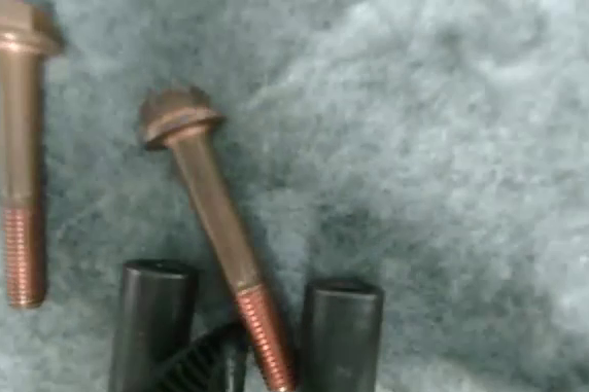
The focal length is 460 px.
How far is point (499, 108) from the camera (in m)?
0.103
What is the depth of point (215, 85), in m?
0.112
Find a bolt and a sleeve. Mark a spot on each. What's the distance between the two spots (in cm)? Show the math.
Bolt: pixel (211, 211), depth ≈ 10.8 cm
Sleeve: pixel (338, 361), depth ≈ 10.3 cm
Offset across the image ≈ 4.4 cm
Depth offset = 10.8 - 10.3 = 0.5 cm
Total distance = √(offset across the image² + depth offset²) = √(4.4² + 0.5²) = 4.4 cm
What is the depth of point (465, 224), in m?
0.107
